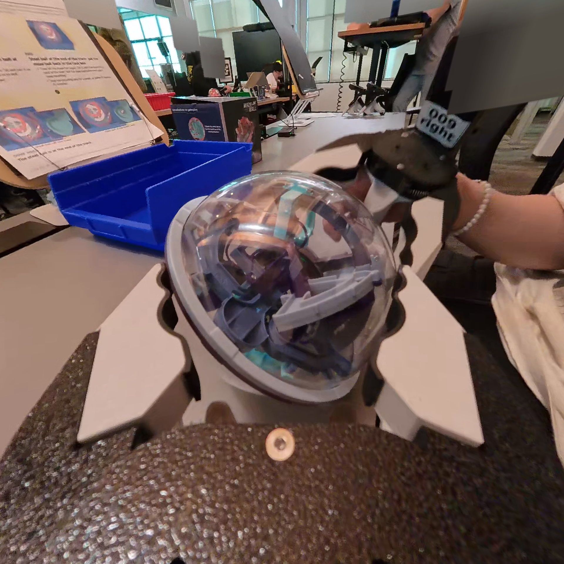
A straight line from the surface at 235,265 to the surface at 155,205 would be 27 cm long.
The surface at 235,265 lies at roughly 11 cm from the camera.
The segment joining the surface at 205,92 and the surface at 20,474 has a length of 452 cm.
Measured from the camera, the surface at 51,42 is 41 cm away.
